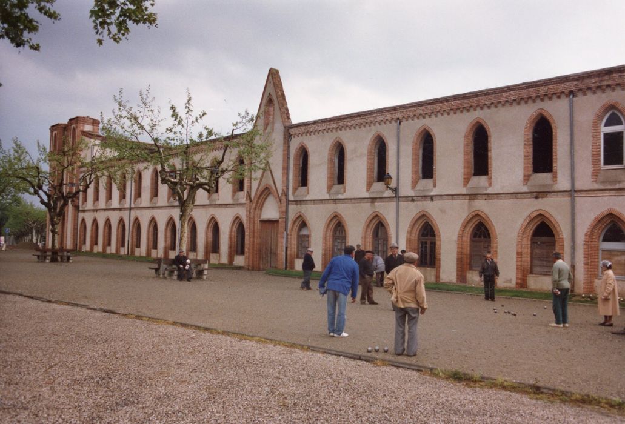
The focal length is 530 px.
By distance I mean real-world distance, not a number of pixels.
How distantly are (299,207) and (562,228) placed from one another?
47.3ft

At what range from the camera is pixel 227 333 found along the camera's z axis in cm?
1052

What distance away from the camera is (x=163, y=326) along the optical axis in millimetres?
11125

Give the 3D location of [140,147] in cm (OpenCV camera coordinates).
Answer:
(-827, -310, 2561)

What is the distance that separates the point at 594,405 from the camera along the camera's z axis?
6.52m

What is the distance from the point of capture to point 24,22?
809cm

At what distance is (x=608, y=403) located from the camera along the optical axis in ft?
21.4

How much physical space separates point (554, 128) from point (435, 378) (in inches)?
659

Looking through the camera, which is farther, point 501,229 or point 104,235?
point 104,235

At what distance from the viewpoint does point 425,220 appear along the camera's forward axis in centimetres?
2527

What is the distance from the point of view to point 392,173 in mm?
26578

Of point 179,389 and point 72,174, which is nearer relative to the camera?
point 179,389

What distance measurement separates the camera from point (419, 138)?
25828 millimetres

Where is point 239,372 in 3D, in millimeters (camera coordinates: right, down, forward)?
(-1016, 2229, 7387)

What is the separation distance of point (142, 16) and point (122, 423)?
6180mm

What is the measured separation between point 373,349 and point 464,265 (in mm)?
15395

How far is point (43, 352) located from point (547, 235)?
747 inches

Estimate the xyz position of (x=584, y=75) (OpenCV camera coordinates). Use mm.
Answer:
(10415, -5231, 20406)

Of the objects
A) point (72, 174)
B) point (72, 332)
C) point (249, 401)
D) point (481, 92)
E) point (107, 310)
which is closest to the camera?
point (249, 401)

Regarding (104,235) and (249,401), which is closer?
(249,401)

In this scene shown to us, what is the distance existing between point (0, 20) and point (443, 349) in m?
8.98

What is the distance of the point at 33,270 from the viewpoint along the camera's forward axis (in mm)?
25688

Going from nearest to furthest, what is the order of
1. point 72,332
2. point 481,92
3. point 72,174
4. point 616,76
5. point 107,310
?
point 72,332 → point 107,310 → point 616,76 → point 481,92 → point 72,174
